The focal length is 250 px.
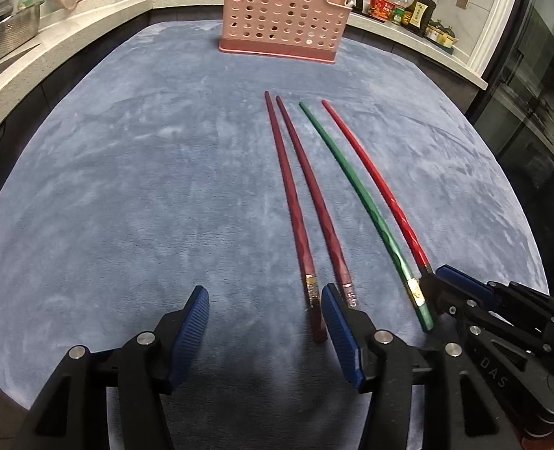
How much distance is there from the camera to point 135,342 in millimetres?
69

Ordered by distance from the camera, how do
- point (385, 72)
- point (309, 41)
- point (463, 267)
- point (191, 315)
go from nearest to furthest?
1. point (191, 315)
2. point (463, 267)
3. point (309, 41)
4. point (385, 72)

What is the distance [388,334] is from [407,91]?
1.392ft

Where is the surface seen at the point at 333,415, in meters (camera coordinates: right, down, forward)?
(0.033, 0.105, 0.106)

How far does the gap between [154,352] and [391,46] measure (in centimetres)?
96.5

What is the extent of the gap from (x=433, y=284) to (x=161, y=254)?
0.175 metres

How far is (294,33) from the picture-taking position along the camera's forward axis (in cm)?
28.2

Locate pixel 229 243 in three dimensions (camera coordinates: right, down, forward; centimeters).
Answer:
(-2.8, 1.1, 14.9)

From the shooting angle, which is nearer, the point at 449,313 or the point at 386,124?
the point at 449,313

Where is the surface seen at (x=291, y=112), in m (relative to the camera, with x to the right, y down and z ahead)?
(0.016, -0.111, 0.231)

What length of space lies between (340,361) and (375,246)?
10.0cm

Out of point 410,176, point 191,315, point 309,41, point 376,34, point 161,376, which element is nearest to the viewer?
point 161,376

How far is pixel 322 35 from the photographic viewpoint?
29.3cm

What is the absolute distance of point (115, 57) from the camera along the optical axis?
0.883ft

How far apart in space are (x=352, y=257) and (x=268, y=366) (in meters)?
0.086

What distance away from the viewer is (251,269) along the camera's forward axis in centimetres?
14.3

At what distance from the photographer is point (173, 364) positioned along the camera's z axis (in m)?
0.066

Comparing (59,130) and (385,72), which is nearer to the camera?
(59,130)

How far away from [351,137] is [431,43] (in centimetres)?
114.6

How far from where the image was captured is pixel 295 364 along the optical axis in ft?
0.391

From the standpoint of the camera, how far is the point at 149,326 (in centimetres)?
11.5

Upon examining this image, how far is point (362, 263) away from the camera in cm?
15.8

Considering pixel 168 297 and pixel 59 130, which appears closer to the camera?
pixel 168 297
